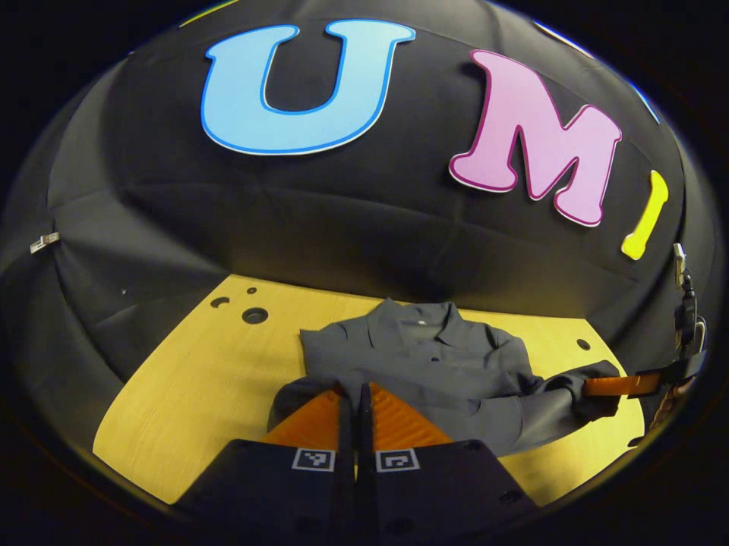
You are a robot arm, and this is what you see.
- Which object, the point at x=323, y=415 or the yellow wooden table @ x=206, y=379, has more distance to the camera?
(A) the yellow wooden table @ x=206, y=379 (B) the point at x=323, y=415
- A
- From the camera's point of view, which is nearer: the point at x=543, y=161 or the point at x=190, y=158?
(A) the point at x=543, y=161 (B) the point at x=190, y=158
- A
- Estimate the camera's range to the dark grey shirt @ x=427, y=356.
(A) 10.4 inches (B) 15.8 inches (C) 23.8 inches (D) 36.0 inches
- B
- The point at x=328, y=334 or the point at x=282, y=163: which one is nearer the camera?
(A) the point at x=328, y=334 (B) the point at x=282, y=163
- B
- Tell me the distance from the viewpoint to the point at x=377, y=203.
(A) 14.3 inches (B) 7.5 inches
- A
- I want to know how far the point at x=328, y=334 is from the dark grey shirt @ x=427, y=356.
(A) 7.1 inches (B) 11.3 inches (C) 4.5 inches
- A
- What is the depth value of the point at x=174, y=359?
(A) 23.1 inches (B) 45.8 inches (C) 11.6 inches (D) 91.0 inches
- C
